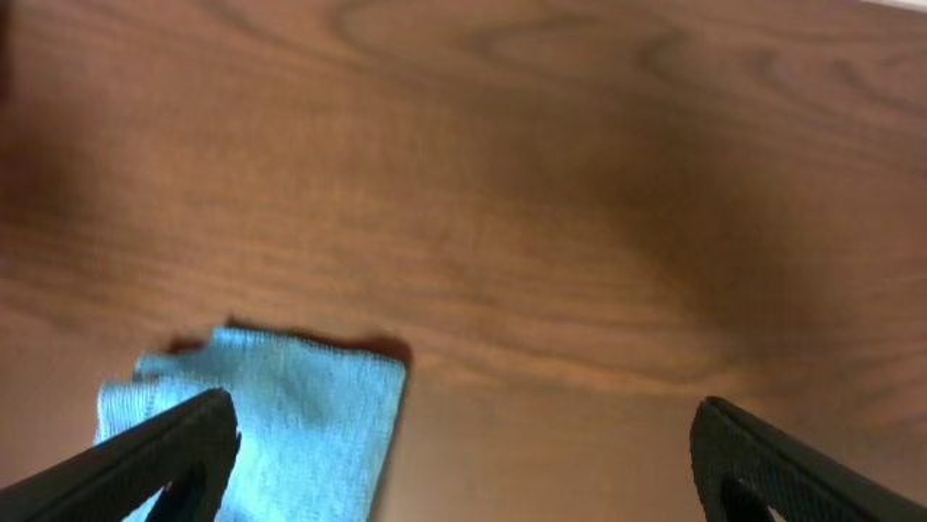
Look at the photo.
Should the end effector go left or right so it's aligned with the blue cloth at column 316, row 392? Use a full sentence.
In this image, the blue cloth at column 316, row 392 sits on the gripper's left.
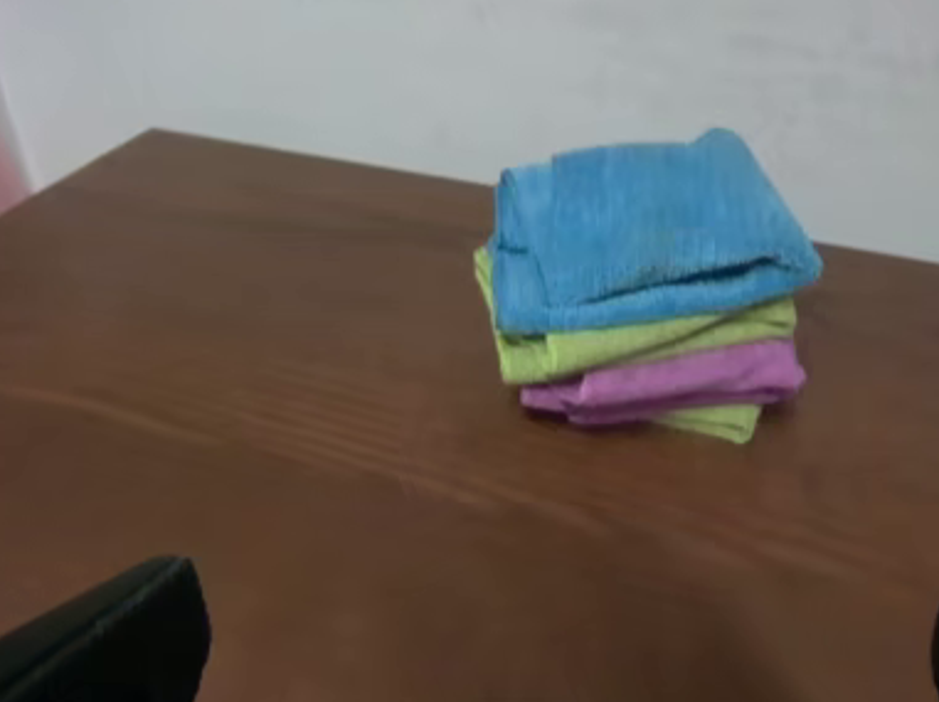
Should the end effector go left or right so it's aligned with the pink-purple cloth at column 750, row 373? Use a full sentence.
In this image, the pink-purple cloth at column 750, row 373 sits on the gripper's right.
